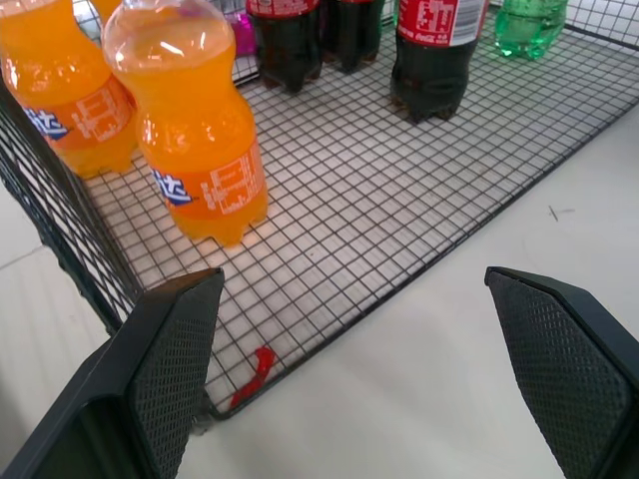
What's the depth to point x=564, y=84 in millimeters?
342 mm
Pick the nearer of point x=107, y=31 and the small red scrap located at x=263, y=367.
point x=107, y=31
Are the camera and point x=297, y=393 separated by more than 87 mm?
yes
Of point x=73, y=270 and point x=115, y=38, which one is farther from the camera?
point x=115, y=38
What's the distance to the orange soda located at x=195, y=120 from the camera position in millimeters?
184 mm
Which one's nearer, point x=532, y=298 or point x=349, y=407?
point x=532, y=298
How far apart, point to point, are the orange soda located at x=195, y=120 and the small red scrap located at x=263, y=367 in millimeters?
127 mm
